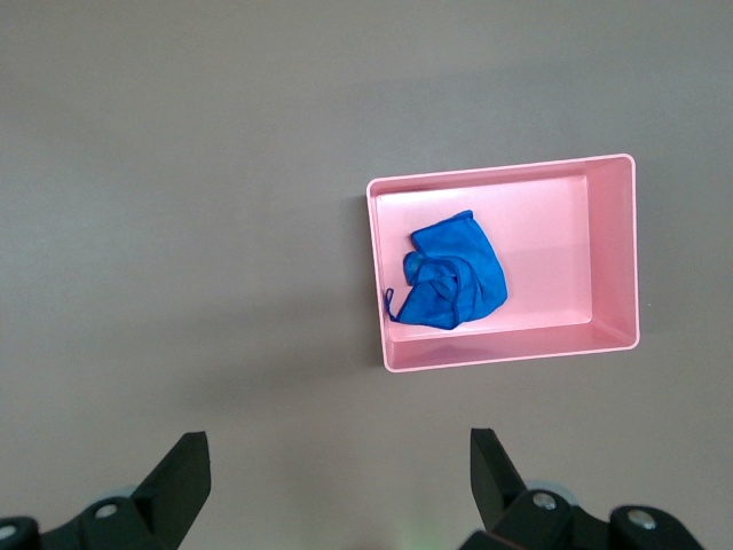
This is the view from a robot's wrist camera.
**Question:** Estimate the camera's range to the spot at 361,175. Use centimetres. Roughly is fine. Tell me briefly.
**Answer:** I'd estimate 63 cm.

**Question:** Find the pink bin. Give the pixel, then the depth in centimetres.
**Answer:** 503,172, 56 cm

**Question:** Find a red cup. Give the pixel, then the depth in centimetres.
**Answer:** This photo doesn't show any red cup.

